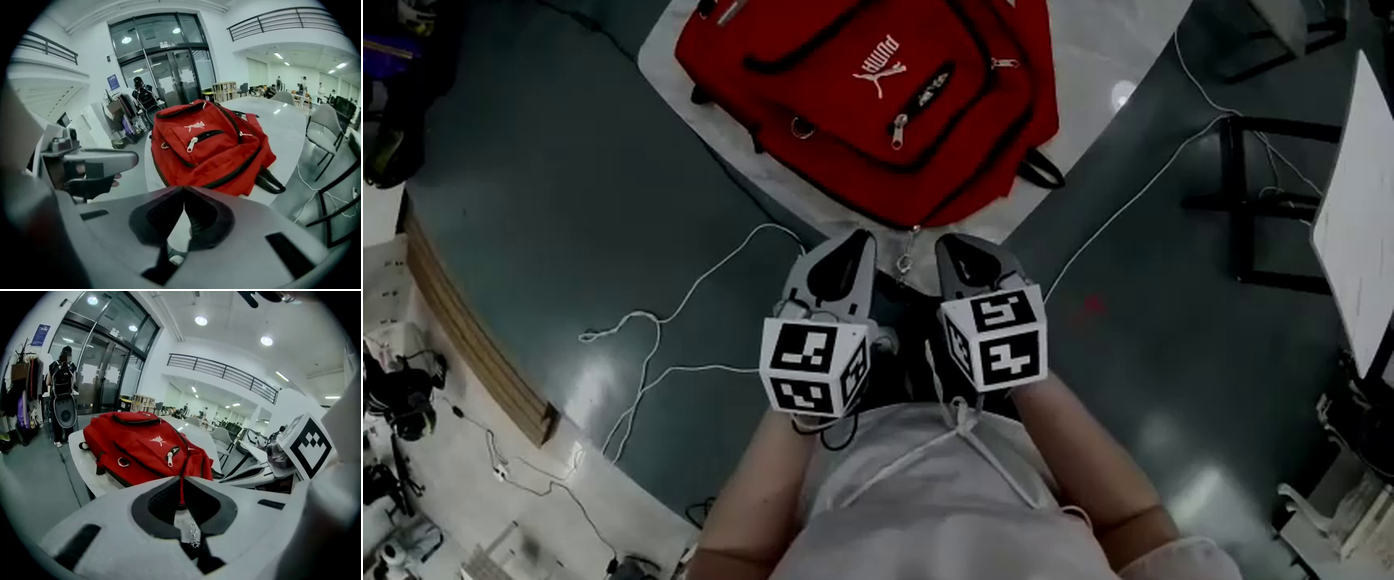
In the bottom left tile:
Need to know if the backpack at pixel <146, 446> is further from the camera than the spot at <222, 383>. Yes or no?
No.
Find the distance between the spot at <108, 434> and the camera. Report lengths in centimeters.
19.5 cm from the camera.
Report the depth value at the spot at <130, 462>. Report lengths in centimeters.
I'd estimate 20.5 cm.
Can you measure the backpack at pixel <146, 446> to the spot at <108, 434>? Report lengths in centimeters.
About 11.5 cm.
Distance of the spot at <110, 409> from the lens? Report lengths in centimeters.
Somewhere near 257.8 cm.
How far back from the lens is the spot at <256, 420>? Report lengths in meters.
3.350 m.
